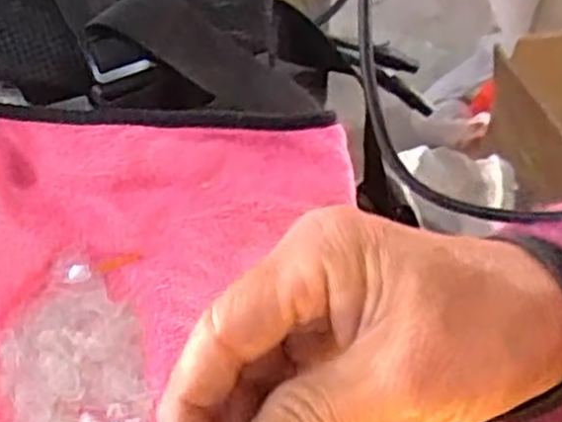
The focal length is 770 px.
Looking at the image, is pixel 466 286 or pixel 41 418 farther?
pixel 41 418

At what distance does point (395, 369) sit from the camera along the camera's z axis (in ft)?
0.74

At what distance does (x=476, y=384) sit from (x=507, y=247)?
44 millimetres

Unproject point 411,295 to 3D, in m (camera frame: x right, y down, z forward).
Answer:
(0.036, 0.024, 0.231)

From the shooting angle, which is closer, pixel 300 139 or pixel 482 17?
pixel 300 139

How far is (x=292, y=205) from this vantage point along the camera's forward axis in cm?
37.5

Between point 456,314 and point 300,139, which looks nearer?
point 456,314

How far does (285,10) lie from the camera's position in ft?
1.38

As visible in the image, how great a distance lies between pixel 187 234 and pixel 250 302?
12.6cm

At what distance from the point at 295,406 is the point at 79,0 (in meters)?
0.24

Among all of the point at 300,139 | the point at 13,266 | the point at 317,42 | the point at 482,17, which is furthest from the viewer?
the point at 482,17

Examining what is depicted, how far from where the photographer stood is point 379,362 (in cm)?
23.0

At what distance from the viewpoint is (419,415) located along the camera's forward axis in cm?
22.8

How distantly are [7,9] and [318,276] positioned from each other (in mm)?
229

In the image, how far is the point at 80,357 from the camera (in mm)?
311

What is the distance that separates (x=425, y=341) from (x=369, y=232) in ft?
0.12

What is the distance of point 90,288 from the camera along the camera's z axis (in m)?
0.34

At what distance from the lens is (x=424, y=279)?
9.15 inches

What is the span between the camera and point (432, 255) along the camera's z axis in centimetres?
23.7

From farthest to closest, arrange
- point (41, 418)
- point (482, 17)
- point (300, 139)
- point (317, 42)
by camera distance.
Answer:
point (482, 17), point (317, 42), point (300, 139), point (41, 418)

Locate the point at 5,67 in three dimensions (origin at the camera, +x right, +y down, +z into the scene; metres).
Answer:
(-0.137, -0.072, 0.365)

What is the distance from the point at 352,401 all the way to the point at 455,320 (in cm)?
3.7

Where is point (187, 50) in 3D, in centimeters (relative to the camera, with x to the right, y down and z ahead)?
(-4.7, -8.0, 38.1)
